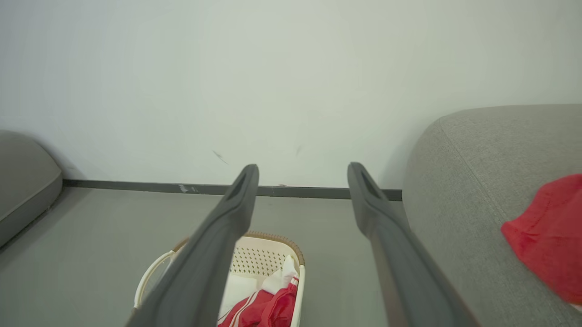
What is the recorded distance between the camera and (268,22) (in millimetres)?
452

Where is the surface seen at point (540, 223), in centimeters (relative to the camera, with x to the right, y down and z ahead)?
(24.2, 6.1, 20.4)

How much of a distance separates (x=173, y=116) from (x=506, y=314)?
2.537 ft

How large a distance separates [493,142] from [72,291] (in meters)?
1.03

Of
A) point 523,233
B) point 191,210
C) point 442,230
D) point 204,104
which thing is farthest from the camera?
point 191,210

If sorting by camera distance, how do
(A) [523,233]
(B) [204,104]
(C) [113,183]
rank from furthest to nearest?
(C) [113,183]
(B) [204,104]
(A) [523,233]

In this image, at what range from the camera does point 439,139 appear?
39.4 centimetres

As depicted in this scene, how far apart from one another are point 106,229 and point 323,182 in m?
0.78

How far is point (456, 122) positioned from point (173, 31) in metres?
0.62

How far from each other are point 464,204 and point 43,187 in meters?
1.28

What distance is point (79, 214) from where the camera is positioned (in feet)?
2.75

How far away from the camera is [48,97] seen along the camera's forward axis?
700mm

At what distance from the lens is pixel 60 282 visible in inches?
23.90

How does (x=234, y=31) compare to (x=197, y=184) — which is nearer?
(x=234, y=31)

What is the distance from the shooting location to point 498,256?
22.9 centimetres

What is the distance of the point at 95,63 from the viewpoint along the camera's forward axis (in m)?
0.59

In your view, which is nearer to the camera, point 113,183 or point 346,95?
point 346,95

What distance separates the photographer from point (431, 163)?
394 mm

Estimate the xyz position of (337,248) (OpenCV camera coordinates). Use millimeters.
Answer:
(125, 236, 600)

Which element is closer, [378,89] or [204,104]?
[378,89]

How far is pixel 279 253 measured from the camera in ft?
1.59

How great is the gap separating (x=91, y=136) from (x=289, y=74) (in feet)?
2.55

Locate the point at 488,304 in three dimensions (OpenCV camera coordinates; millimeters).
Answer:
(210, 153, 226)
